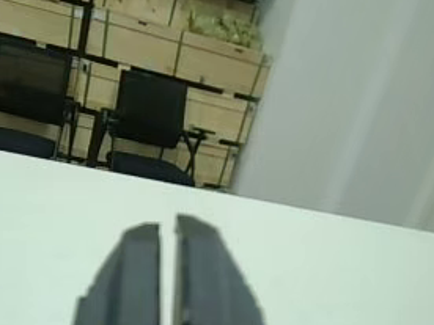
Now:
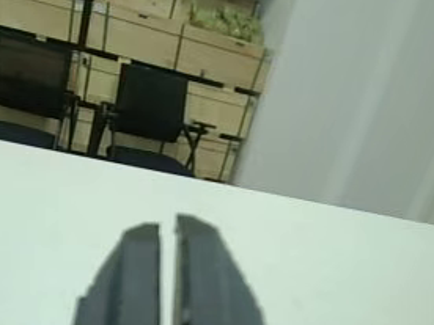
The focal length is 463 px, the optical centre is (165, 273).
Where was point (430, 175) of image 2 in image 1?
[428, 179]
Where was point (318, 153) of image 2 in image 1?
[317, 158]
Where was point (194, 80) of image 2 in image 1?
[193, 86]
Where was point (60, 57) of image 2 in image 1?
[60, 63]
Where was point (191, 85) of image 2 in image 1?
[190, 91]
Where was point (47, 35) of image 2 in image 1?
[47, 41]
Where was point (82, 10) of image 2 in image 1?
[82, 16]
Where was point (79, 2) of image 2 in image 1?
[79, 9]
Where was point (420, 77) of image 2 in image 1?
[418, 83]
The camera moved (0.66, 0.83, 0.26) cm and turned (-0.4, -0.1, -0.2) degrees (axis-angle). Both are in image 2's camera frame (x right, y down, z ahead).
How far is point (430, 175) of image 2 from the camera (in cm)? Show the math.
Match in image 1: (428, 179)
Lens distortion: small
Without the rotation = (428, 179) rotated by (0.4, 0.1, 0.2) degrees = (430, 176)
Disparity in y = 176 - 175 = 1 px, too small to triangulate
Estimated depth ~ 259.7 cm
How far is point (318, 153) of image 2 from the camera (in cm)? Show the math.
Match in image 1: (317, 158)
Lens distortion: small
Without the rotation = (317, 158) rotated by (0.4, 0.1, 0.2) degrees = (319, 155)
Disparity in y = 155 - 153 = 2 px, too small to triangulate
Estimated depth ~ 251.5 cm
